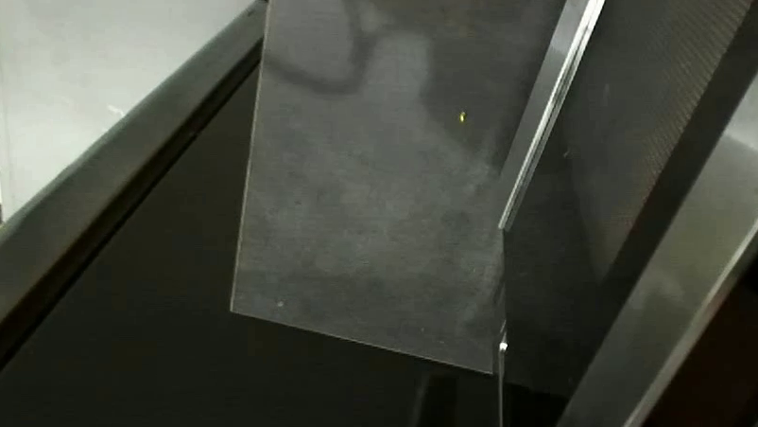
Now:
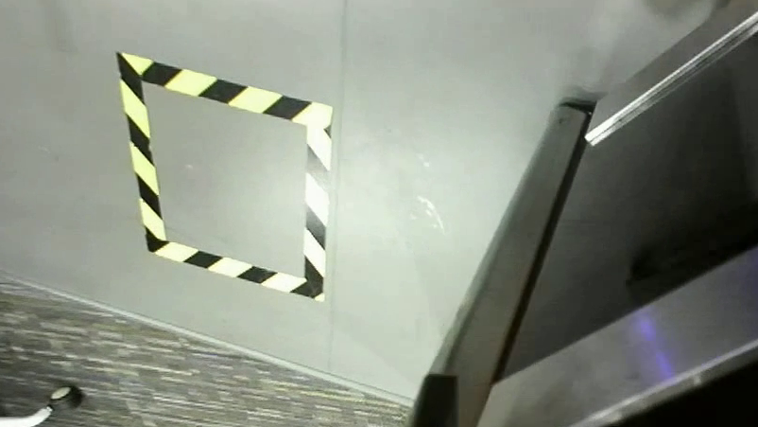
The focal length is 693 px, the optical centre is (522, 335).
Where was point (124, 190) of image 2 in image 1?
out of view
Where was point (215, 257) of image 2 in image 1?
out of view
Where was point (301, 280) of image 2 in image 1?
out of view
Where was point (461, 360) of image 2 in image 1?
[39, 230]
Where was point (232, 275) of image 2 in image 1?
out of view
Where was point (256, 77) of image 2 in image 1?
out of view
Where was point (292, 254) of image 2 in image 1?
out of view
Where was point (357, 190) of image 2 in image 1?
[30, 97]
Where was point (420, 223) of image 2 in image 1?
hidden
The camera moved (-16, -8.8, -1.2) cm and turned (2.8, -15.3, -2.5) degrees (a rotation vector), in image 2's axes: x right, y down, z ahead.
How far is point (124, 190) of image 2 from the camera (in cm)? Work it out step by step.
Match in image 1: out of view, so can't triangulate
Depth ≈ 163.8 cm
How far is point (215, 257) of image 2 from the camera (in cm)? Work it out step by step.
Match in image 1: out of view, so can't triangulate
Depth ≈ 169.9 cm
